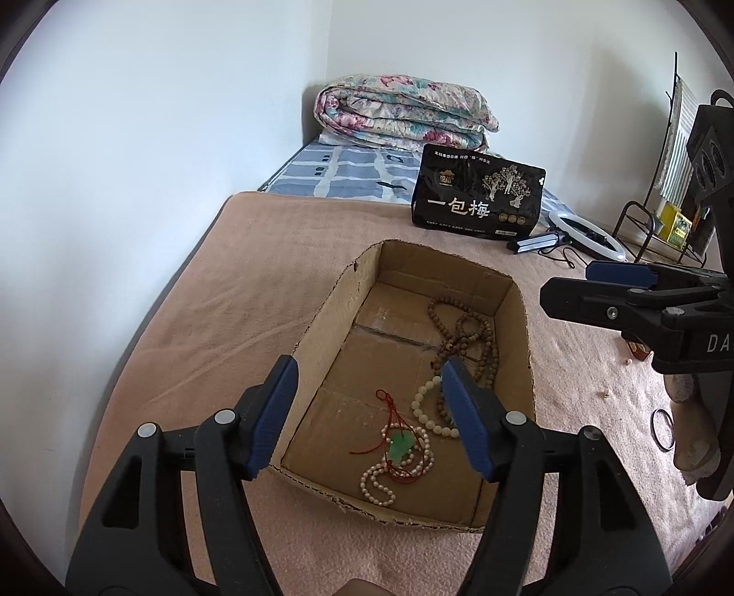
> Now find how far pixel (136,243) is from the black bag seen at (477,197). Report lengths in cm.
My estimate is 51.1 centimeters.
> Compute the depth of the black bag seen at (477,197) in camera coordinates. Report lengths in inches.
About 17.5 inches from the camera.
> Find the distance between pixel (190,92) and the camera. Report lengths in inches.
I'd estimate 10.6 inches.
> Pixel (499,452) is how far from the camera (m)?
The depth is 0.061 meters.
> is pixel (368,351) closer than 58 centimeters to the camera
Yep
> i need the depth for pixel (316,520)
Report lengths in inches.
I'd estimate 5.9 inches.
